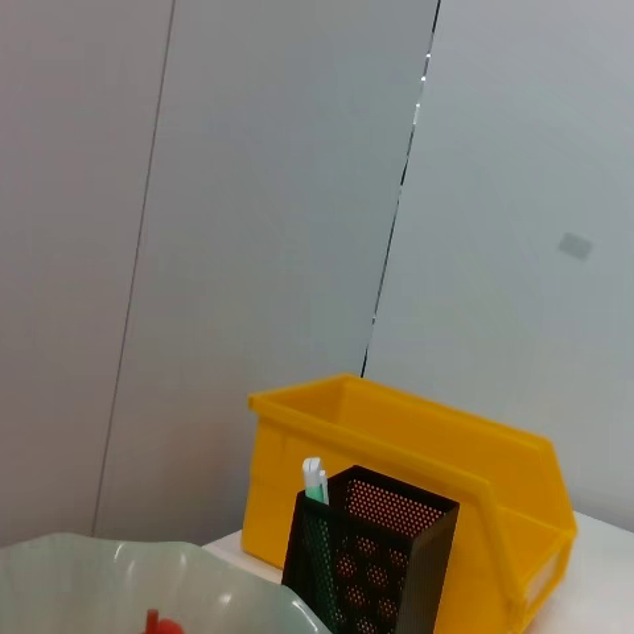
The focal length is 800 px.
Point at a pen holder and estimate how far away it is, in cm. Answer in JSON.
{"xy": [367, 554], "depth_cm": 41.5}
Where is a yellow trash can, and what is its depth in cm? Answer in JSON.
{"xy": [509, 472], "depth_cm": 60.7}
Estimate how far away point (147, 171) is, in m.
0.524
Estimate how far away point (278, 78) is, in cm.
62.7
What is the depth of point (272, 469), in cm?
55.8
